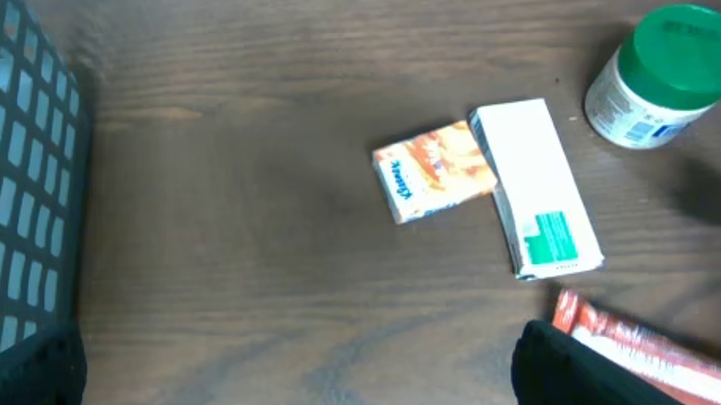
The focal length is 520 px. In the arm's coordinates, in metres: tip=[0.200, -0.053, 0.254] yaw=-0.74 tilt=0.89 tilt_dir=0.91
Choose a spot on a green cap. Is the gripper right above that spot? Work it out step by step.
Green cap: at (685, 52)
Where the gripper would land: (335, 387)
Error right in the picture ≈ 0.224 m
Error up in the picture ≈ 0.187 m
Picture right, in the arm's axes = (cos(yaw), sin(yaw)) = (cos(-0.74), sin(-0.74)) = (0.738, -0.674)
Picture up, in the arm's axes = (-sin(yaw), cos(yaw)) = (0.674, 0.738)
Move = error right × picture right + error up × picture up = 0.224 × (0.738, -0.674) + 0.187 × (0.674, 0.738) = (0.291, -0.013) m
Goal = tip + move = (0.200, -0.053) + (0.291, -0.013) = (0.491, -0.066) m
Length of the move = √(0.291² + (-0.013)²) = 0.291 m
Lined up (within 0.02 m)? 0.291 ≥ 0.02, so no
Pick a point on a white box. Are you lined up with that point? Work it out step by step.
White box: at (541, 211)
Where the gripper would land: (335, 387)
Error right in the picture ≈ 0.143 m
Error up in the picture ≈ 0.109 m
Picture right, in the arm's axes = (cos(yaw), sin(yaw)) = (cos(-0.74), sin(-0.74)) = (0.738, -0.674)
Picture up, in the arm's axes = (-sin(yaw), cos(yaw)) = (0.674, 0.738)
Move = error right × picture right + error up × picture up = 0.143 × (0.738, -0.674) + 0.109 × (0.674, 0.738) = (0.179, -0.016) m
Goal = tip + move = (0.200, -0.053) + (0.179, -0.016) = (0.379, -0.069) m
Length of the move = √(0.179² + (-0.016)²) = 0.180 m
Lined up (within 0.02 m)? 0.180 ≥ 0.02, so no
